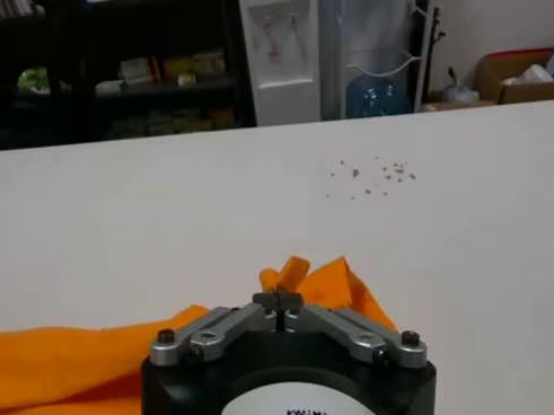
Estimate depth: pixel [291, 20].
Answer:
1.454 meters
How far are pixel [379, 151] and pixel [124, 252] from each other?
Answer:
0.357 meters
Could you tell me how far apart pixel [24, 360] and pixel [202, 176] really are?
Answer:
0.298 meters
Is pixel [207, 291] located more distant from the camera compared to pixel [379, 151]? Answer yes or no.
Answer:
no
